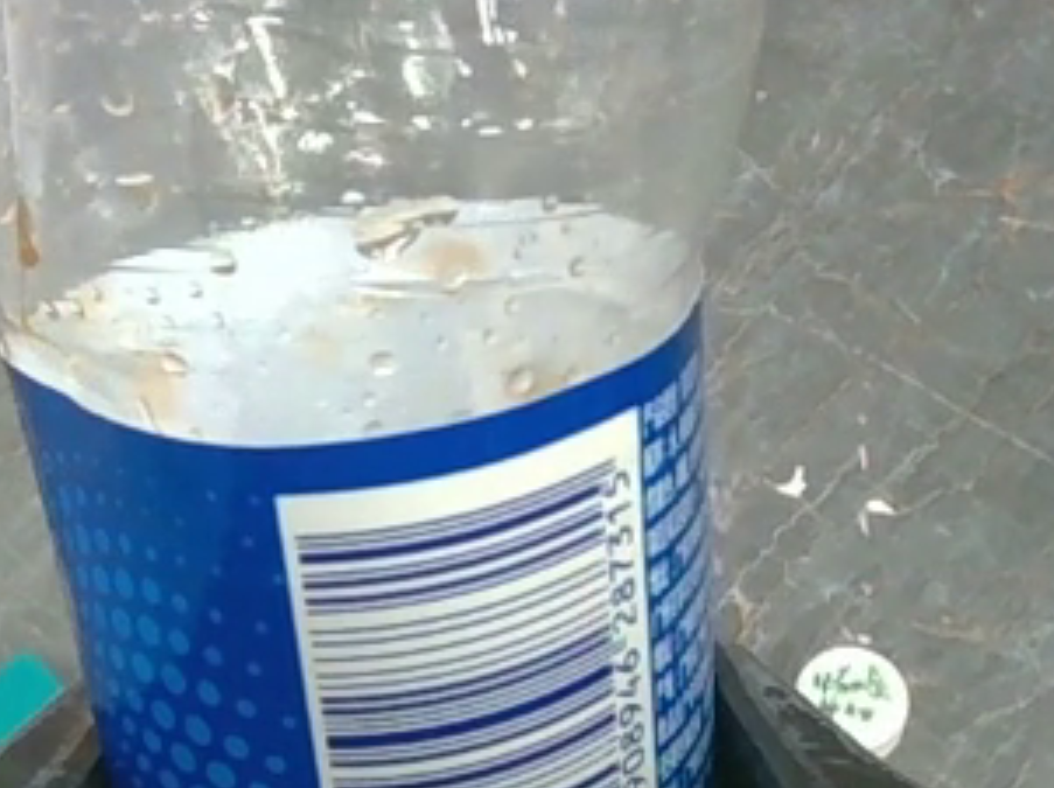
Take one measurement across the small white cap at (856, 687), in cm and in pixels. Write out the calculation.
Physical span ≈ 2.9 cm
Edge pixels: (819, 654), (903, 729)
Span in pixels = sqrt((903 - 819)^2 + (729 - 654)^2) = 113 px
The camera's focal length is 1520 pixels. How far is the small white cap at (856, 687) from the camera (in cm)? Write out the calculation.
Depth = focal length * physical span / span in pixels = 1520 * 2.9 / 113 = 39.0 cm
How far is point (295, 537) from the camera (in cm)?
9.1
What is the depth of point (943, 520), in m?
0.433
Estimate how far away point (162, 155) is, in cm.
9.0
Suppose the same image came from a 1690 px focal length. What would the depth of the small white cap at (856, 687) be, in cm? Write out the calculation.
Depth = focal length * physical span / span in pixels = 1690 * 2.9 / 113 = 43.4 cm
